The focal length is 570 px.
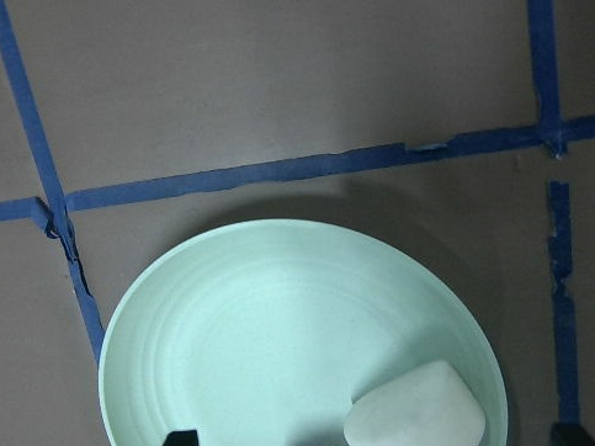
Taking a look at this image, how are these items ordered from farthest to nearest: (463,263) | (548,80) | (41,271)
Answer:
(41,271) > (463,263) > (548,80)

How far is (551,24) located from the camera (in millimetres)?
229

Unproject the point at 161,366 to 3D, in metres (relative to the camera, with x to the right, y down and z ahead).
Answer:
(-0.070, 0.075, 0.299)

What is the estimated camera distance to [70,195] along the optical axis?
0.291 metres

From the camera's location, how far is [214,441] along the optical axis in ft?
1.008

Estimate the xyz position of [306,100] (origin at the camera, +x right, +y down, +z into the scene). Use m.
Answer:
(0.004, -0.055, 0.257)

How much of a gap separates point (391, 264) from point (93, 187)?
5.94 inches

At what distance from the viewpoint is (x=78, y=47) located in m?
0.270

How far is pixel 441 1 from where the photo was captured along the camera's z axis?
0.235m

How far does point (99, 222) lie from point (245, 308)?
86 mm

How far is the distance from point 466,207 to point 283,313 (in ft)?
0.333

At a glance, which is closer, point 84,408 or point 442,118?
point 442,118

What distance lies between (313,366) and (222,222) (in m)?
0.086

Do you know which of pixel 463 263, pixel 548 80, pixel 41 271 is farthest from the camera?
pixel 41 271

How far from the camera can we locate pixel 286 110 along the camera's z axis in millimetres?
260

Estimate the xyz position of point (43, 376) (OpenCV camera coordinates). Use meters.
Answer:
(-0.142, 0.086, 0.325)

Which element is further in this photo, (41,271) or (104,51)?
(41,271)

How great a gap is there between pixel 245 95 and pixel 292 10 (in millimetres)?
42

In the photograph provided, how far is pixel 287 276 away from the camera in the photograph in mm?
275

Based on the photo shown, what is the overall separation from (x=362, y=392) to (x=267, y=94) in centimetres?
15.3

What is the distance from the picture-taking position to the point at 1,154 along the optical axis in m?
0.292

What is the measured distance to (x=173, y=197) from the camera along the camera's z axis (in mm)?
282

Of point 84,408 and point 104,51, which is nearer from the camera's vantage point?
point 104,51
